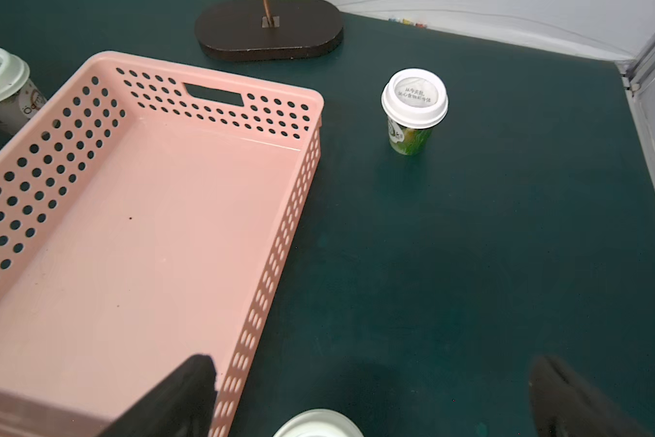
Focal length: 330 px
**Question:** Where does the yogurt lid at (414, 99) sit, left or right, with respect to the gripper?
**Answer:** right

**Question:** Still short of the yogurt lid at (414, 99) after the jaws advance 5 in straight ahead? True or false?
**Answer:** true

